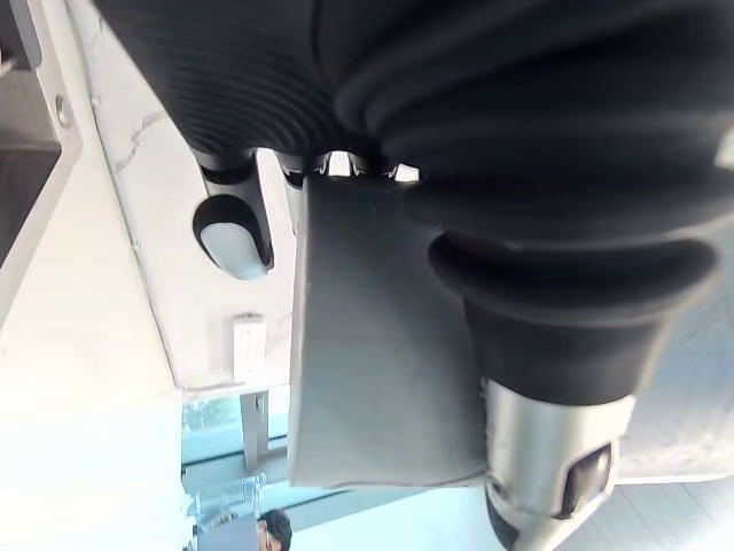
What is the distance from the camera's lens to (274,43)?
2.21 inches

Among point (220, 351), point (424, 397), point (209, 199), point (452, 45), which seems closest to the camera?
point (452, 45)

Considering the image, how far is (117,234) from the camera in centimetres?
54.7

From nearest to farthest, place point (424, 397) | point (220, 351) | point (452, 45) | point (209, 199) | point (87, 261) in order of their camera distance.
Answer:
point (452, 45) → point (424, 397) → point (209, 199) → point (87, 261) → point (220, 351)

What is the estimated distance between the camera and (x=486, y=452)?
0.252 feet

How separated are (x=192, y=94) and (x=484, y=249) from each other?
6.5 cm

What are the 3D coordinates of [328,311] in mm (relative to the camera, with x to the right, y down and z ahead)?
(-11, 6, 80)

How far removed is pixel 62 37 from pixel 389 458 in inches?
23.29

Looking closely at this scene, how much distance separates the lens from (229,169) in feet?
0.331

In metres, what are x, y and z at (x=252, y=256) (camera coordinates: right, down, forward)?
(-0.043, -0.010, 0.121)

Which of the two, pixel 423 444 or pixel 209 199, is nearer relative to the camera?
pixel 423 444

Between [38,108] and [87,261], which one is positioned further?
[87,261]

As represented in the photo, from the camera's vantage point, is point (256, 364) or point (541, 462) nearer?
point (541, 462)

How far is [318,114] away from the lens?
71 mm

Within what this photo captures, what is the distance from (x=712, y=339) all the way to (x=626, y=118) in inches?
2.81

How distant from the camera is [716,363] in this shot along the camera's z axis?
8.3 cm

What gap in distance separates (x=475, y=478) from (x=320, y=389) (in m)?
0.043

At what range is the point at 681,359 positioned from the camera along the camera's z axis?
0.083 meters

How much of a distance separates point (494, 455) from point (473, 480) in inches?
0.62

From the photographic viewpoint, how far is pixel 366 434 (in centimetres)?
7.8

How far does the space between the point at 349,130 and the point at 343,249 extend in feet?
0.085

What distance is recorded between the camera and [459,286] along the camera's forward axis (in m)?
0.064

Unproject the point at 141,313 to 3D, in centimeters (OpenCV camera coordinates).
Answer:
(-42.6, 5.0, 63.2)
